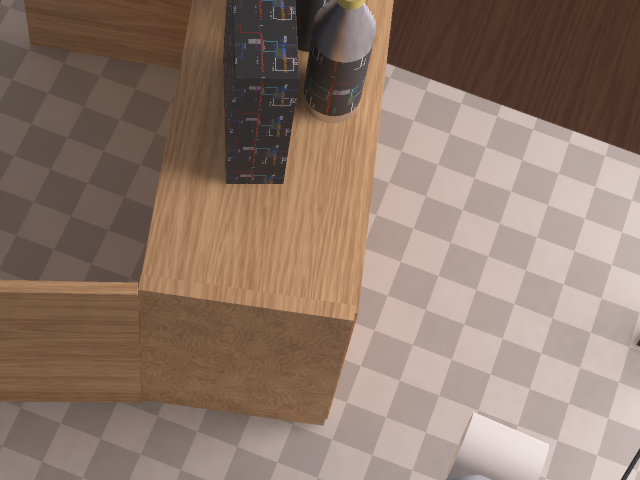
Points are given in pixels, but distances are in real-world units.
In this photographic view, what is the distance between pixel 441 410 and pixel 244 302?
41.6cm

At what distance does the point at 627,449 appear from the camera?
73.56 inches

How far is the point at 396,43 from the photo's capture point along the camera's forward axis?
3212mm

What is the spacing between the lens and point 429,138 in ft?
6.688

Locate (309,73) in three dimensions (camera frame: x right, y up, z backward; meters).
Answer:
(-0.011, 0.176, -1.604)

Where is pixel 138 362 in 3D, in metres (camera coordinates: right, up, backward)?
(-0.205, -0.138, -1.713)

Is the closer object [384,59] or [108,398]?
[384,59]

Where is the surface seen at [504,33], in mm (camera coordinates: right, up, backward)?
(395, 442, -3249)

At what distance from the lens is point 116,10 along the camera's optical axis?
194.3 centimetres

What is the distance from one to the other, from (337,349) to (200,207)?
212mm

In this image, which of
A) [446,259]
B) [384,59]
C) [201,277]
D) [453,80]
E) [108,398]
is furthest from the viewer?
[453,80]

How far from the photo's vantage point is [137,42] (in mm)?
2002

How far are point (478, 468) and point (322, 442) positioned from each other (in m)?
0.356

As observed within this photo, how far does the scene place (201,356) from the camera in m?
1.690

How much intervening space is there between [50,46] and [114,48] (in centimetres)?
9.0

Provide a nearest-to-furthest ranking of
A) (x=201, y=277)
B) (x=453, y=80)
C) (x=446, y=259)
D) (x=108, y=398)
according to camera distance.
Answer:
(x=201, y=277)
(x=108, y=398)
(x=446, y=259)
(x=453, y=80)

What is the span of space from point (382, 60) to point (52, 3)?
494mm

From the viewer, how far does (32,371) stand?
1.731 metres

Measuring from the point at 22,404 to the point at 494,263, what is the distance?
0.623 meters

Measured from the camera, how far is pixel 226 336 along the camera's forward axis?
5.348 ft

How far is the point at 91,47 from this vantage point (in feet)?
6.653

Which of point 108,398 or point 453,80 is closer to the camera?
point 108,398

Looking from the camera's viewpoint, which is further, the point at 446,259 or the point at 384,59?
the point at 446,259
